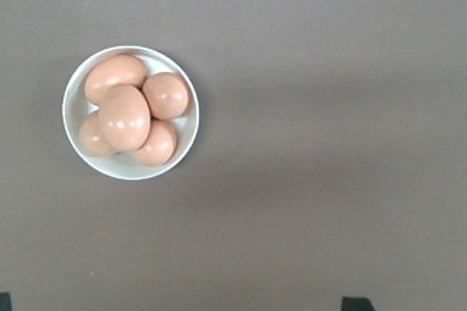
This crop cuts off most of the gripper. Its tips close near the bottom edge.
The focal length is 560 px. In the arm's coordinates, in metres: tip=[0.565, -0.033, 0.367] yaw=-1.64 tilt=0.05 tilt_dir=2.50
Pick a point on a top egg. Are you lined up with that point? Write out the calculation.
Top egg: at (126, 117)
Where the gripper would land: (215, 107)
Gap right in the picture: about -0.073 m
Gap up in the picture: about 0.003 m
Picture right, in the arm's axes = (cos(yaw), sin(yaw)) = (cos(-1.64), sin(-1.64)) = (-0.069, -0.998)
Picture up, in the arm's axes = (-sin(yaw), cos(yaw)) = (0.998, -0.069)
Move = gap right * picture right + gap up * picture up = -0.073 * (-0.069, -0.998) + 0.003 * (0.998, -0.069) = (0.008, 0.073) m
New position = tip + move = (0.565, -0.033) + (0.008, 0.073) = (0.573, 0.040) m
Length of the move = sqrt(0.008^2 + 0.073^2) = 0.073 m
Lined up (within 0.02 m)? 0.073 >= 0.02, so no
